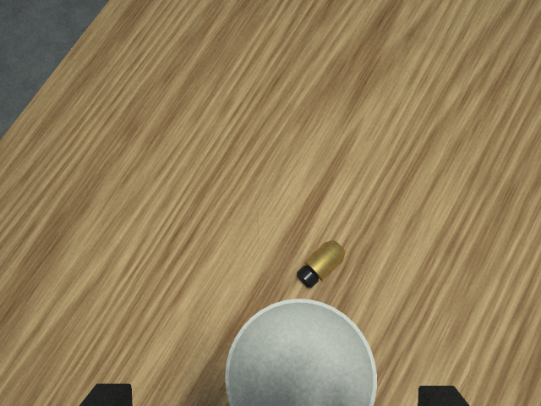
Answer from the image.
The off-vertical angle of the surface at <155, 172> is 90°.
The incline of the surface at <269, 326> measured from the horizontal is 40°.
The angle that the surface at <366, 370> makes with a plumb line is 36°.
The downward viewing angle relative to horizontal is 72°.
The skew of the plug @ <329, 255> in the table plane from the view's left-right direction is 43°.
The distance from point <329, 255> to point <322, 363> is 9 cm.
